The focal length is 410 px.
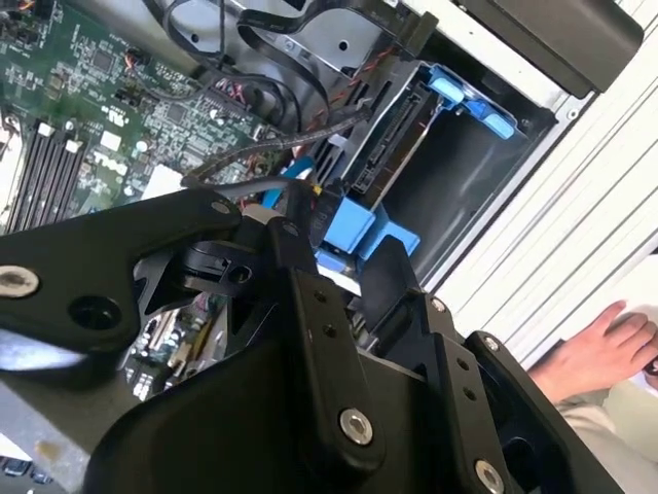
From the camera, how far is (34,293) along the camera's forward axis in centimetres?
6.2

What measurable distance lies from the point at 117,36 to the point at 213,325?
249mm

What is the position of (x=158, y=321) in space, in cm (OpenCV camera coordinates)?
(-16.3, 7.4, 39.2)

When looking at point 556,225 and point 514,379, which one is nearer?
point 514,379

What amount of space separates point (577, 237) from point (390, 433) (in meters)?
0.402

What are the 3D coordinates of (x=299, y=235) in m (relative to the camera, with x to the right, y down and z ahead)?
(-0.008, -0.003, 0.119)

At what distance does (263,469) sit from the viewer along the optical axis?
60mm

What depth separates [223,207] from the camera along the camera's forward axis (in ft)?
0.360

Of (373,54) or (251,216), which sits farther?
(373,54)

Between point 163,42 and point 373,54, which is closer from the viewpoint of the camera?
point 373,54

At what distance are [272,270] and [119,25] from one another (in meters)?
0.292

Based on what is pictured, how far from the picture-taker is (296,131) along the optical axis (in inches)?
12.80

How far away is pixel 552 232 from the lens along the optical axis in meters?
0.395

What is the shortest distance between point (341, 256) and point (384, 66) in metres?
0.110

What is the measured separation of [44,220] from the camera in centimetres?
34.3

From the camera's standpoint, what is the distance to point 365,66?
0.774ft

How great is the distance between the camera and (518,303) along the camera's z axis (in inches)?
17.09
